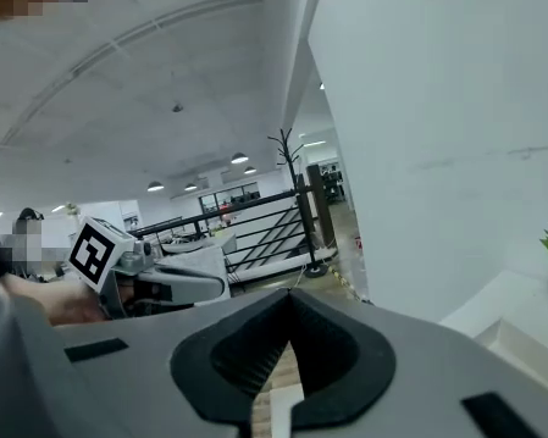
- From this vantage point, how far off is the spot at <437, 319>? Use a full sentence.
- From where the picture was taken, the spot at <437, 319> is about 550 millimeters away.
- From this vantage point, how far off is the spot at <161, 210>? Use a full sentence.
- From where the picture was taken, the spot at <161, 210> is about 5092 millimeters away.
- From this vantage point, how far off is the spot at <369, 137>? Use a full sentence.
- From where the picture was taken, the spot at <369, 137> is about 757 millimeters away.
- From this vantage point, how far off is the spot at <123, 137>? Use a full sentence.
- From where the picture was taken, the spot at <123, 137> is about 3562 millimeters away.
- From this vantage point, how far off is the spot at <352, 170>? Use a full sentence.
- From where the picture was taken, the spot at <352, 170> is about 1056 millimeters away.
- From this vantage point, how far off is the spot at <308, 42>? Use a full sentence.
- From where the picture was taken, the spot at <308, 42> is about 990 millimeters away.
